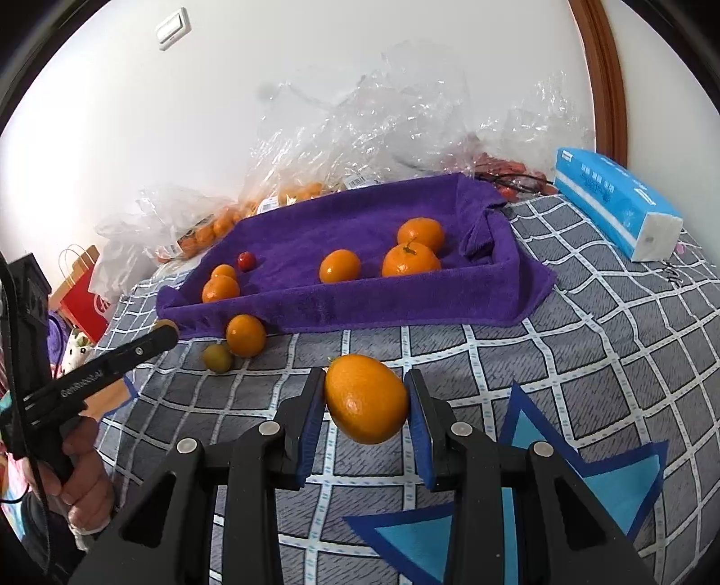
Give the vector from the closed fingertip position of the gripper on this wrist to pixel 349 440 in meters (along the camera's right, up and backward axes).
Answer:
(-0.010, -0.036, -0.008)

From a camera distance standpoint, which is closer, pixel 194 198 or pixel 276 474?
pixel 276 474

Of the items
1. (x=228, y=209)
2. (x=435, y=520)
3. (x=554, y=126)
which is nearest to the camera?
(x=435, y=520)

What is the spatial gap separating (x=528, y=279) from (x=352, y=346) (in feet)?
0.444

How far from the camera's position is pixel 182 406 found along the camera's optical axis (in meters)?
0.179

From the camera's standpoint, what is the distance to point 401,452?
126mm

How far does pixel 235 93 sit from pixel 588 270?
596 millimetres

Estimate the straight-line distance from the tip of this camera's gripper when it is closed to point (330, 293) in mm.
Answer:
78

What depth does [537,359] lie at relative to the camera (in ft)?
0.440

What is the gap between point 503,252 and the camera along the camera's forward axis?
17.7 centimetres

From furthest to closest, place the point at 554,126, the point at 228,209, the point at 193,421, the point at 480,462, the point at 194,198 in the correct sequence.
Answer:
1. the point at 228,209
2. the point at 194,198
3. the point at 554,126
4. the point at 193,421
5. the point at 480,462

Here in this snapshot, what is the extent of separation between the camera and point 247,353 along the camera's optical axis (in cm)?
19.6

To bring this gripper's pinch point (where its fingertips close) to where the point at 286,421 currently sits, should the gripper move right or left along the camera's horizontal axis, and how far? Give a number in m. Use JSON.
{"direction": "left", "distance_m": 0.027}

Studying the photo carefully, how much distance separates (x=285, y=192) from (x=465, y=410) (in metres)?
0.406

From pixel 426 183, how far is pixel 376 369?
0.913ft

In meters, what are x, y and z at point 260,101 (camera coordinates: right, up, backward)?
(-0.192, 0.375, -0.376)

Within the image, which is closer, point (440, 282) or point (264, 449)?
point (264, 449)

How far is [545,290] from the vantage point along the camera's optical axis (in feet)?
0.550

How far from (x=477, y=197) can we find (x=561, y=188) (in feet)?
0.419

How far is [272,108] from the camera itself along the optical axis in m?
0.326

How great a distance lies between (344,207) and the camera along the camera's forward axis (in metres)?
0.343

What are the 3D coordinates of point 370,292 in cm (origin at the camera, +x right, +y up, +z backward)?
(0.3, 0.9, -18.2)

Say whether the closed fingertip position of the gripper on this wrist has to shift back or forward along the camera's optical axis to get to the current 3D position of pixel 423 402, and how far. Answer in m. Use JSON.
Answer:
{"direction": "back", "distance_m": 0.037}

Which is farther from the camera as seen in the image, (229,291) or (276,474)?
(229,291)

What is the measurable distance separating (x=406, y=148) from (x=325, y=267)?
209mm

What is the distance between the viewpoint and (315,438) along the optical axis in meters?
0.088

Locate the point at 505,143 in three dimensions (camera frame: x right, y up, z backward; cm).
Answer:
(21.5, 25.1, -33.2)
